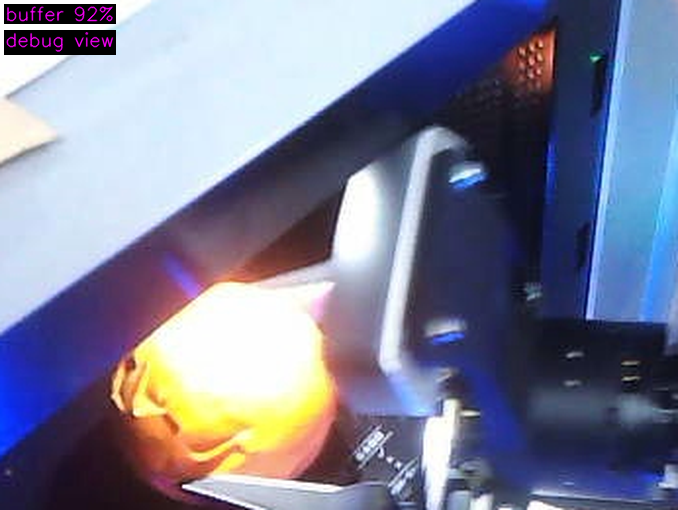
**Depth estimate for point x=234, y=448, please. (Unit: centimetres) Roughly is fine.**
It's roughly 29 centimeters from the lens.

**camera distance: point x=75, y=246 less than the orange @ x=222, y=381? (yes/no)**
Yes

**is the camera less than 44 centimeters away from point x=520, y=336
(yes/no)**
Yes

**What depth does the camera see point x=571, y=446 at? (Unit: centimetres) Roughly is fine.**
It's 25 centimeters away.

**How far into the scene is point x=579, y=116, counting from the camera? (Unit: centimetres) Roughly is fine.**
About 32 centimeters.

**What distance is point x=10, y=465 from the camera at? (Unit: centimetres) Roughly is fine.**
Roughly 41 centimeters.

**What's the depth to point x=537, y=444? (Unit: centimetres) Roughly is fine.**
Approximately 26 centimeters.

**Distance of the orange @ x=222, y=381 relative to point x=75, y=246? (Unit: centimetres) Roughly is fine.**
Somewhere around 14 centimeters.

